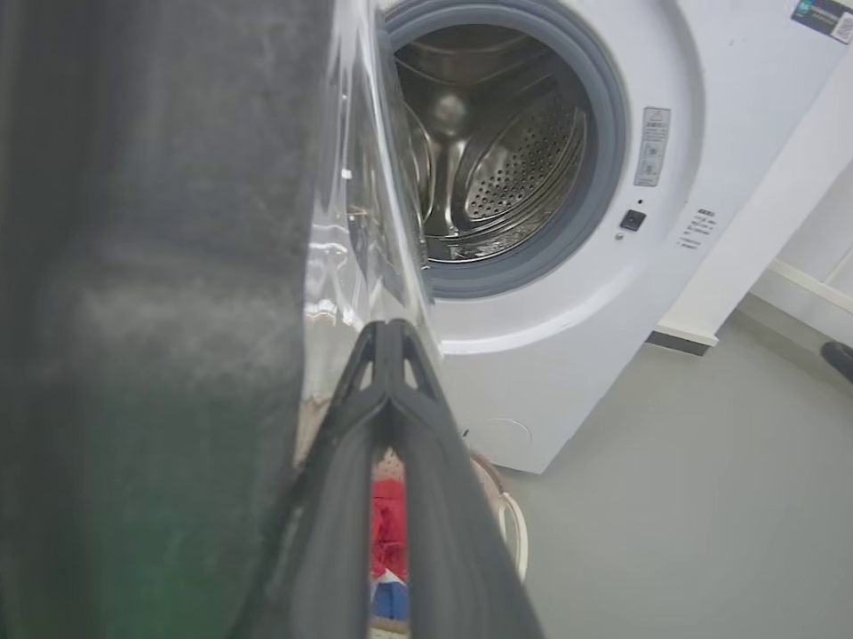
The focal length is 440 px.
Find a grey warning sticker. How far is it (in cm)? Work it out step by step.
Position in the image: (657, 116)
Edges: (648, 185), (658, 108)
Apparent size = √((658 - 648)² + (185 - 108)²) = 78 px
Real size ≈ 8.1 cm
Distance from the camera = focal length × real size / apparent size = 440 × 8.1 / 78 = 45.7 cm
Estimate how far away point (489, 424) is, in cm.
68.6
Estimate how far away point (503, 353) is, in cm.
60.2
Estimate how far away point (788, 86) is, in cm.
39.8
